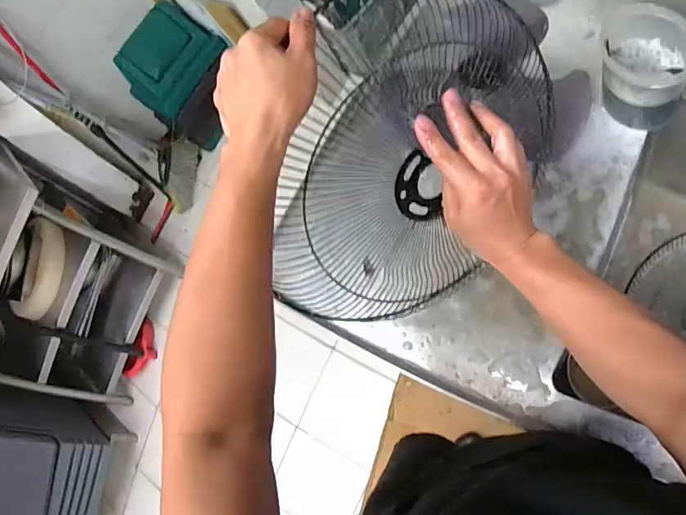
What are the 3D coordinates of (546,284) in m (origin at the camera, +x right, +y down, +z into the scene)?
(0.185, 0.026, 0.432)

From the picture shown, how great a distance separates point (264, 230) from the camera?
0.39 m

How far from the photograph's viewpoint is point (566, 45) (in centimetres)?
72.0

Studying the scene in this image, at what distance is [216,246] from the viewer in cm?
36.3

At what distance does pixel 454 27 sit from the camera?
781 millimetres

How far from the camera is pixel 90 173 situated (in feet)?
6.01

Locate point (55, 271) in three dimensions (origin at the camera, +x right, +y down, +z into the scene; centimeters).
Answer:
(-97.6, 6.9, 147.4)

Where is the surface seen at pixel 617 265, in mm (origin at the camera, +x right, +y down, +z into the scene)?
(534, 22, 880)

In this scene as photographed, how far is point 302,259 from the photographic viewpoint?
807 mm

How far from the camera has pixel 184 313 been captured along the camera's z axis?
1.157 ft

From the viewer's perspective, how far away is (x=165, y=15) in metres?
1.55

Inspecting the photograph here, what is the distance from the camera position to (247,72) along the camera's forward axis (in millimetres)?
382
